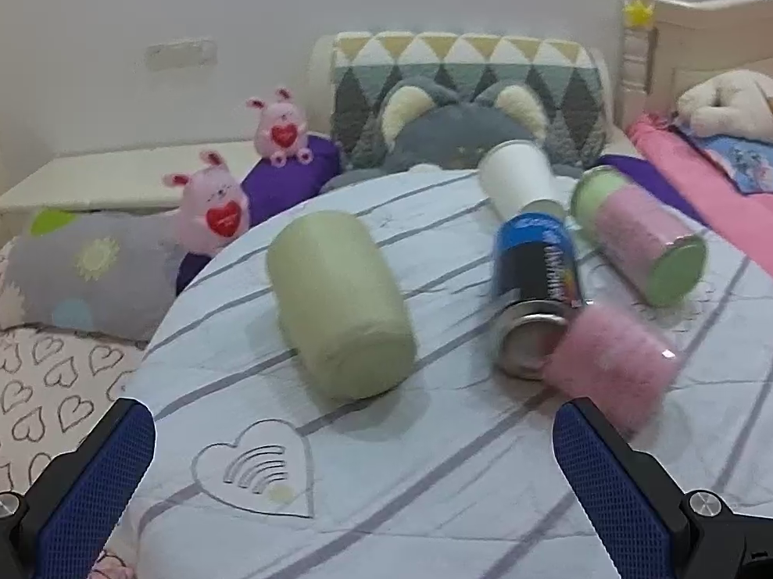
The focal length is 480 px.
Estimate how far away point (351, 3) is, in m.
1.136
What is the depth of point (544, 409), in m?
0.257
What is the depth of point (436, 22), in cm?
113.0
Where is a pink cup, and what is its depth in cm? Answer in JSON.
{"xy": [610, 361], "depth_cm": 22.7}
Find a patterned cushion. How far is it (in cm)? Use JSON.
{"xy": [471, 64], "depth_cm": 103.7}
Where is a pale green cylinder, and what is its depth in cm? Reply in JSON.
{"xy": [341, 304], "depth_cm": 26.0}
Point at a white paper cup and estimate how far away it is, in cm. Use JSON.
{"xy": [515, 173], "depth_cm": 40.6}
